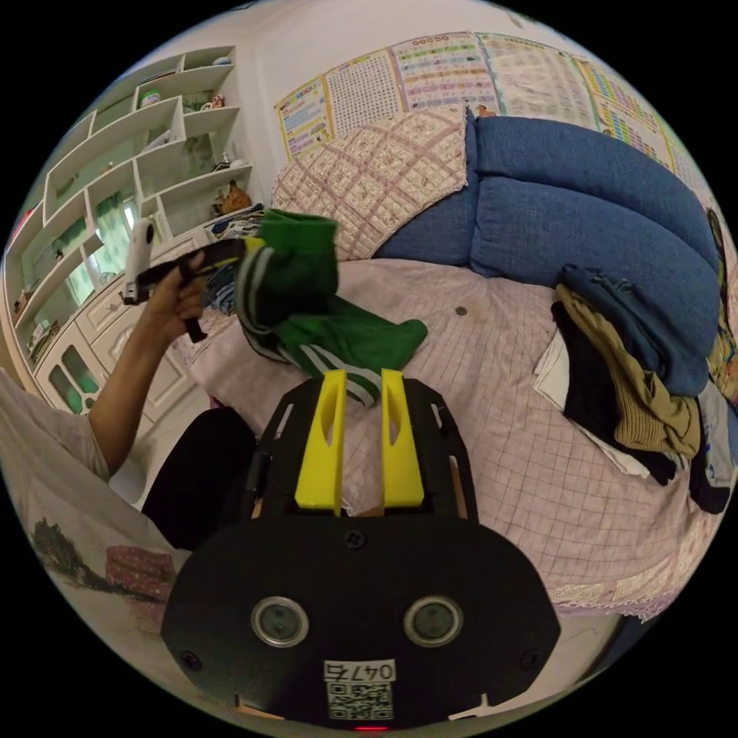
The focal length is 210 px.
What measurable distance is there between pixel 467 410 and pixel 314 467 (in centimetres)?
29.5

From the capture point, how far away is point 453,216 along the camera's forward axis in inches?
23.91

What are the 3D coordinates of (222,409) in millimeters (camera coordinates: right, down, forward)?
(-340, 82, 415)

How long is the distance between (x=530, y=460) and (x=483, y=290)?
519mm

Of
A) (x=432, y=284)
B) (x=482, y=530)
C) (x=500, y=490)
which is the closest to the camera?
(x=482, y=530)

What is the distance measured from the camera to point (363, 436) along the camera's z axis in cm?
31.2

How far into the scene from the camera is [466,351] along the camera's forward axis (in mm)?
401

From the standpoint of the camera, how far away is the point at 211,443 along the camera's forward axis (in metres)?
0.335

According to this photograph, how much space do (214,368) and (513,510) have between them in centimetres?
74.5

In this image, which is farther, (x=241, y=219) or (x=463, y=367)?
(x=241, y=219)

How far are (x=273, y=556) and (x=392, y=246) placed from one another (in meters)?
0.920

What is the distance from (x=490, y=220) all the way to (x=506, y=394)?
1.981ft

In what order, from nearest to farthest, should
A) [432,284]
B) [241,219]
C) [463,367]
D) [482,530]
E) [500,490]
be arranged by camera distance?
[482,530] < [500,490] < [463,367] < [432,284] < [241,219]

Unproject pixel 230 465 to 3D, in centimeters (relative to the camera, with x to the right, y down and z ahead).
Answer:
(-25.3, 16.5, 31.2)

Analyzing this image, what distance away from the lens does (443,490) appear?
6.1 cm

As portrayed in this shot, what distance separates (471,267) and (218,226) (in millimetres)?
1193

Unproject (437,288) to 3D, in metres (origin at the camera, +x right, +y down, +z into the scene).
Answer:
(0.200, -0.258, 0.609)

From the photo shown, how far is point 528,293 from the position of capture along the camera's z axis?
53.6 centimetres

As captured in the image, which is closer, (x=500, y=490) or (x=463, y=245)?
(x=500, y=490)

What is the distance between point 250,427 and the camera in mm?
389

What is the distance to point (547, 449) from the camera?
23.7 cm

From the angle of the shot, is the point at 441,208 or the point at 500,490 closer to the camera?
the point at 500,490

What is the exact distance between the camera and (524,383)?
320 mm
